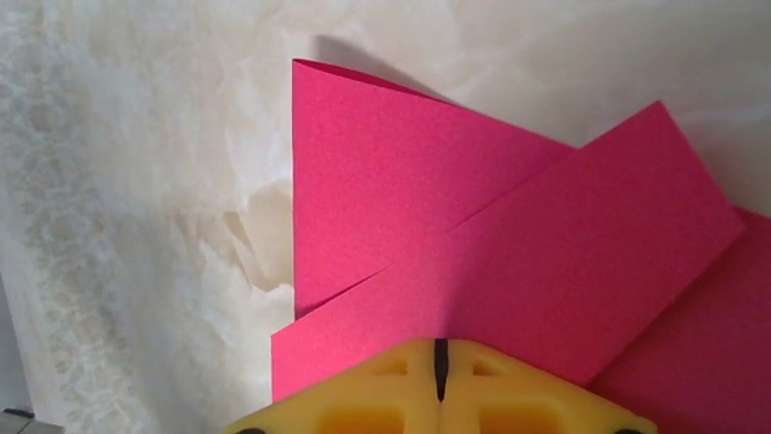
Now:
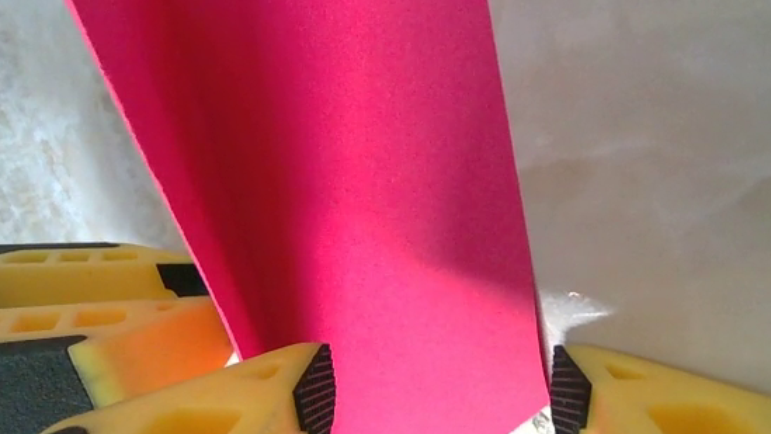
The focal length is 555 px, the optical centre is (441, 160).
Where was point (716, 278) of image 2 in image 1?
out of view
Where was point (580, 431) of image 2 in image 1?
on the gripper
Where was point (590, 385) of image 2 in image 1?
on the gripper
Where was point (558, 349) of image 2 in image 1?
on the gripper
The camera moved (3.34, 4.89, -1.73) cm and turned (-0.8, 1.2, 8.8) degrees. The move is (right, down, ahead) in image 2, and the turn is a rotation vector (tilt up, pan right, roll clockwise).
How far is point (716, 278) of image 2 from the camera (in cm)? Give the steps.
Same point in image 1: out of view, so can't triangulate
Depth ≈ 7.1 cm
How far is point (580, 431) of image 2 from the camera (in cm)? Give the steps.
Same point in image 1: it moves with the camera, so can't triangulate
Depth ≈ 8.1 cm
